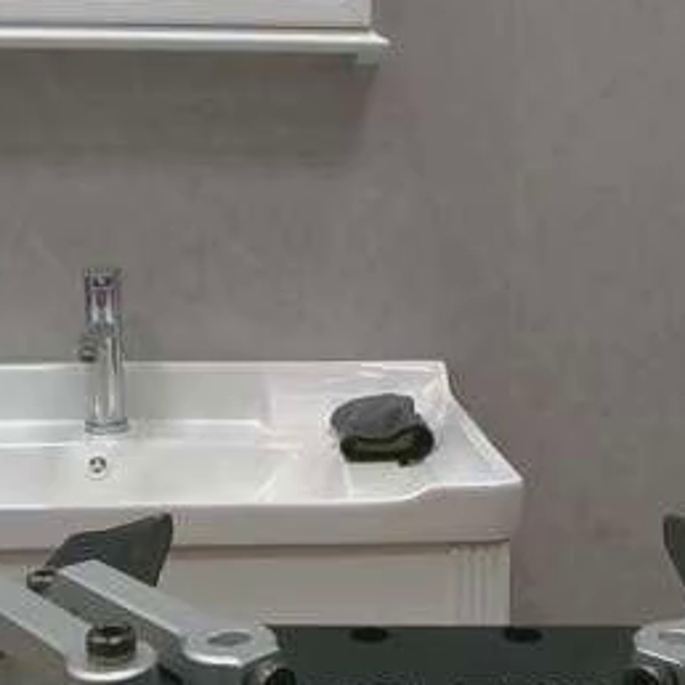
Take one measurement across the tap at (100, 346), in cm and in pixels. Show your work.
Real size ≈ 18.9 cm
Edges: (97, 269), (104, 433)
Apparent size = √((104 − 97)² + (433 − 269)²) = 164 px
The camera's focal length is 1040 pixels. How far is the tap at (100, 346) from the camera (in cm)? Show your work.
Distance = focal length × real size ÷ apparent size = 1040 × 18.9 ÷ 164 = 119.9 cm
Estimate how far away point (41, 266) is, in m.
1.226
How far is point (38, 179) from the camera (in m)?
1.217
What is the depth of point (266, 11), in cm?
111.3
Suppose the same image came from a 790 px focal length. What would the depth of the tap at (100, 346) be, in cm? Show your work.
Distance = focal length × real size ÷ apparent size = 790 × 18.9 ÷ 164 = 91.0 cm
